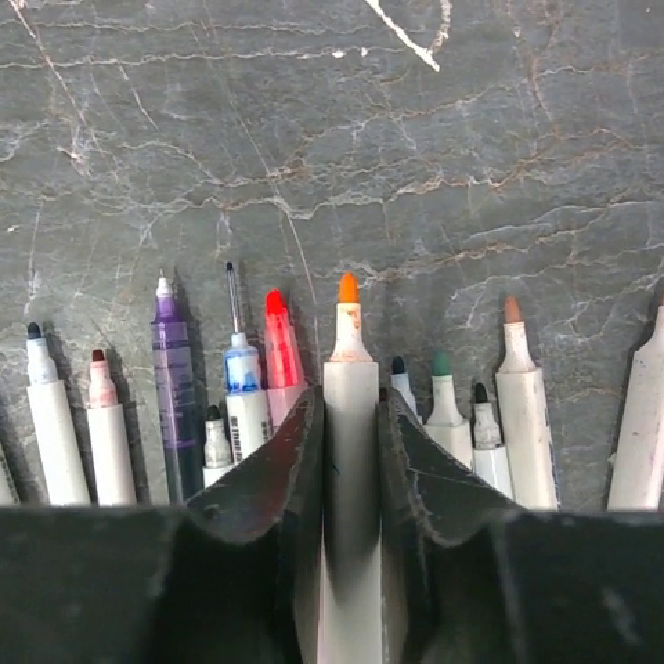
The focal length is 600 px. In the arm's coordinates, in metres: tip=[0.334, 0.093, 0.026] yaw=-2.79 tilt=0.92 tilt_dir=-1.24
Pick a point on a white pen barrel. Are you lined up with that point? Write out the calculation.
White pen barrel: pixel (107, 421)
Spot straight below the gripper: (353, 401)
Offset right in the picture: about -0.065 m
Offset up in the picture: about -0.006 m
Picture right, in the arm's axes = (cos(yaw), sin(yaw)) = (cos(-2.79), sin(-2.79)) = (-0.939, -0.344)
Picture up, in the arm's axes = (-sin(yaw), cos(yaw)) = (0.344, -0.939)
Move = offset right * picture right + offset up * picture up = -0.065 * (-0.939, -0.344) + (-0.006) * (0.344, -0.939) = (0.059, 0.028) m
New position = tip + move = (0.334, 0.093) + (0.059, 0.028) = (0.393, 0.121) m
Length of the move = sqrt(0.059^2 + 0.028^2) = 0.065 m
Lined up (within 0.02 m)? 0.065 >= 0.02, so no
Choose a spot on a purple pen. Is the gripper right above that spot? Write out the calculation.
Purple pen: pixel (169, 325)
Spot straight below the gripper: (353, 401)
Offset right in the picture: about -0.048 m
Offset up in the picture: about 0.019 m
Picture right, in the arm's axes = (cos(yaw), sin(yaw)) = (cos(-2.79), sin(-2.79)) = (-0.939, -0.344)
Picture up, in the arm's axes = (-sin(yaw), cos(yaw)) = (0.344, -0.939)
Move = offset right * picture right + offset up * picture up = -0.048 * (-0.939, -0.344) + 0.019 * (0.344, -0.939) = (0.052, -0.001) m
New position = tip + move = (0.334, 0.093) + (0.052, -0.001) = (0.386, 0.092) m
Length of the move = sqrt(0.052^2 + (-0.001)^2) = 0.052 m
Lined up (within 0.02 m)? 0.052 >= 0.02, so no
